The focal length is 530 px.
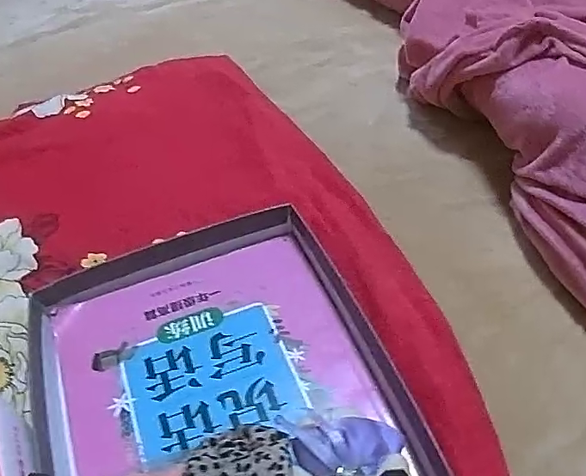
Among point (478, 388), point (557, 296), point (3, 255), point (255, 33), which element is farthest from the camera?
point (255, 33)

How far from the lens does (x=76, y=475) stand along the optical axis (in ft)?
0.977

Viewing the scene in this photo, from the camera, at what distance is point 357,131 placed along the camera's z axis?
582 mm

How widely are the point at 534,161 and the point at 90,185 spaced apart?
1.402 ft

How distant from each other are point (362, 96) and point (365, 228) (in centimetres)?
26.4

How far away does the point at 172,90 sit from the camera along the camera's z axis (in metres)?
0.643

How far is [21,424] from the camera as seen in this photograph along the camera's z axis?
28.4 centimetres

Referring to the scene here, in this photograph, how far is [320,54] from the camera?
0.736m

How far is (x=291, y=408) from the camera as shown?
12.90 inches

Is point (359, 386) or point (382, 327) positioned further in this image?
point (382, 327)

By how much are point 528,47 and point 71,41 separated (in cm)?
79.4

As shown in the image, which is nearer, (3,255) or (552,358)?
(552,358)

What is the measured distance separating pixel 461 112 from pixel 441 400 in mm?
362

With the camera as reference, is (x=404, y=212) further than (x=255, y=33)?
No

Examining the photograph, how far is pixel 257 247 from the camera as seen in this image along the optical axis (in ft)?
1.420

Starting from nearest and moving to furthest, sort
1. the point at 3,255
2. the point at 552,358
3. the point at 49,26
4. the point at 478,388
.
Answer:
the point at 478,388 → the point at 552,358 → the point at 3,255 → the point at 49,26

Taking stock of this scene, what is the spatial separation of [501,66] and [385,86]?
0.224 meters

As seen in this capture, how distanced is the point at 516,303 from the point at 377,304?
0.116 metres

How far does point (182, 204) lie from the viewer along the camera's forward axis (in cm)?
49.0

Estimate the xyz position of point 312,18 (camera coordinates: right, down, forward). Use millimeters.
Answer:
(43, -377, 847)

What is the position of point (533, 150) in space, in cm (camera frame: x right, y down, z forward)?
(20.6, -8.2, 41.9)

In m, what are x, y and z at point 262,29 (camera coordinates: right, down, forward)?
(-0.040, -0.345, 0.820)

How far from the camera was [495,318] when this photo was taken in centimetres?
38.0
